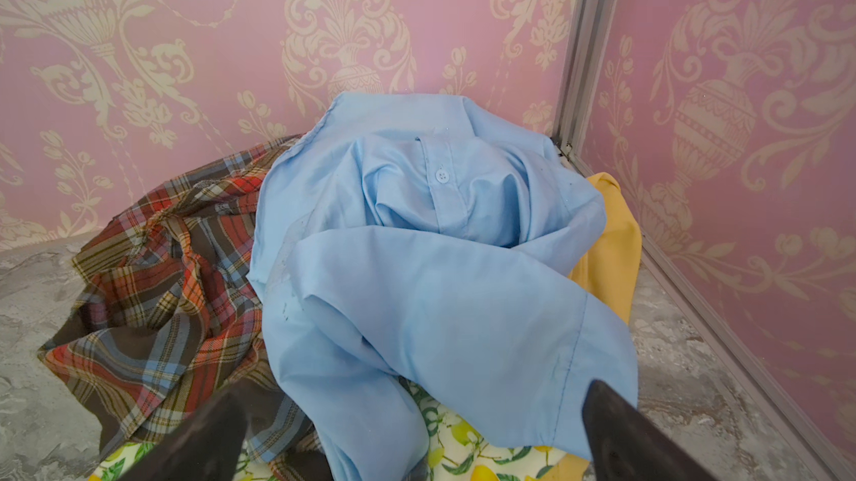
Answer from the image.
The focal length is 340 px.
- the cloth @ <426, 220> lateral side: right
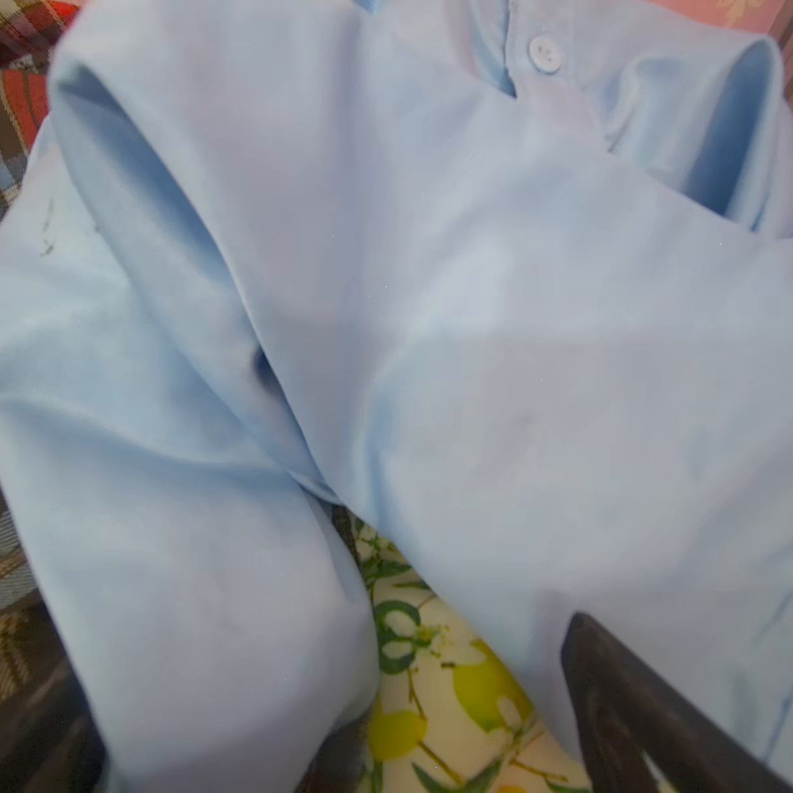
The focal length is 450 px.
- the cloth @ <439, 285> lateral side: right
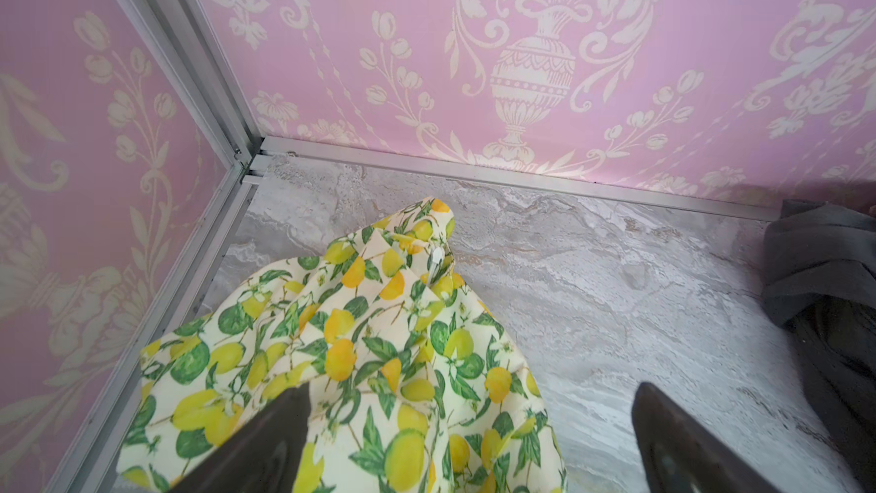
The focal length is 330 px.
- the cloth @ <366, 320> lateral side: left
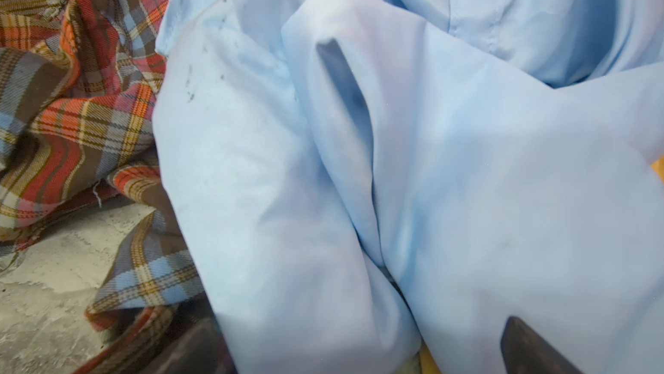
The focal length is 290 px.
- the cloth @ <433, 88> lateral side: right
